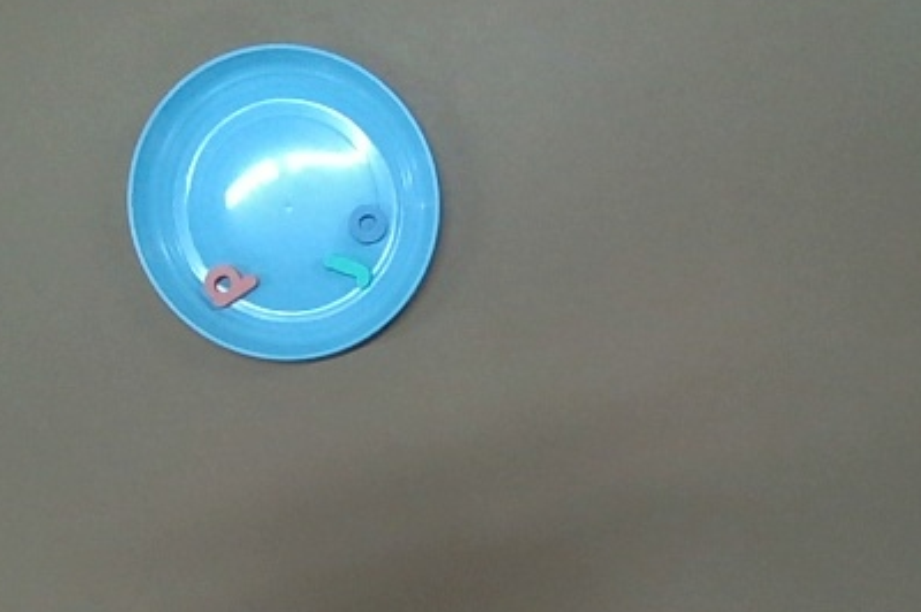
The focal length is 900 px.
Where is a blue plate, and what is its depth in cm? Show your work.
Position in the image: (284, 196)
Edges: (284, 47), (284, 360)
Span in the image = 360 - 47 = 313 px
Real span ≈ 19.7 cm
Distance = focal length * real span / span in the image = 900 * 19.7 / 313 = 56.6 cm
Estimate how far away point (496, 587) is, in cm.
62.6
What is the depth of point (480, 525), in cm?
62.0
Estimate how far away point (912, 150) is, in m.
0.596
